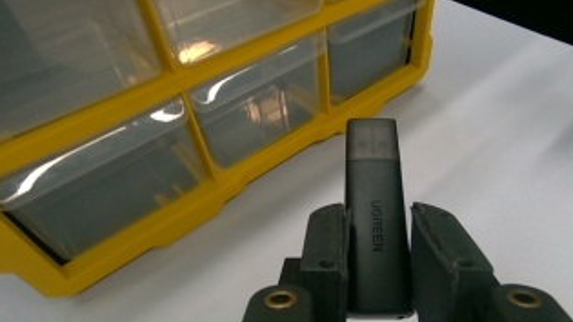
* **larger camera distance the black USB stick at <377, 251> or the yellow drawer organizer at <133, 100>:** the yellow drawer organizer
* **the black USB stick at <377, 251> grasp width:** 13 mm
